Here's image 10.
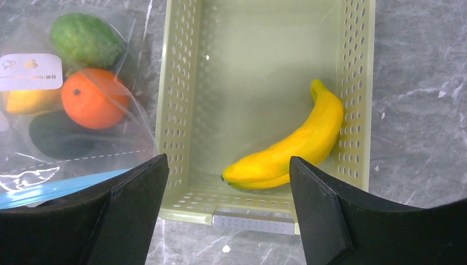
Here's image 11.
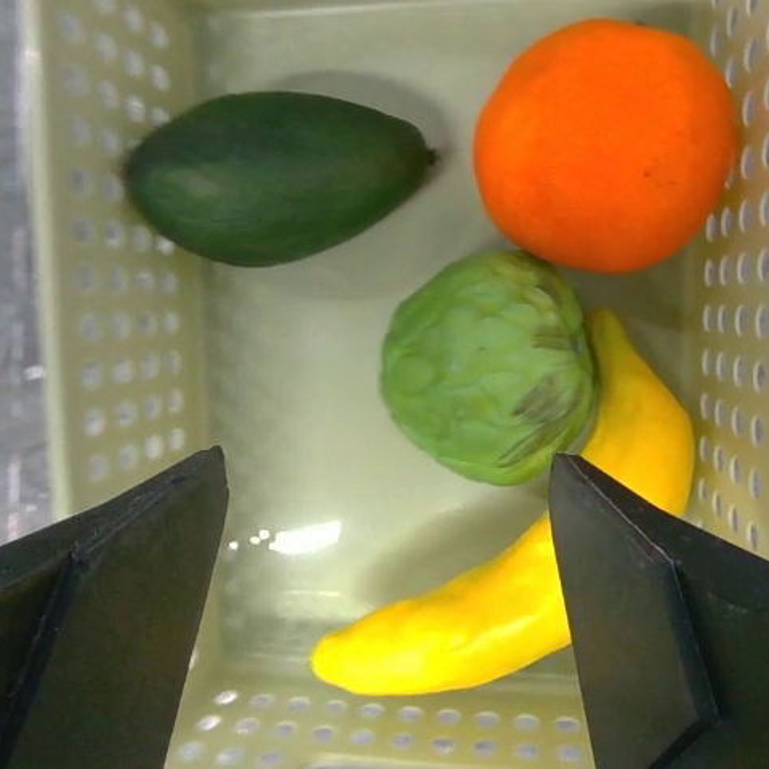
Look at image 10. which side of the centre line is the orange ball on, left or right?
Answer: Left.
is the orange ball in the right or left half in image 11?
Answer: Right.
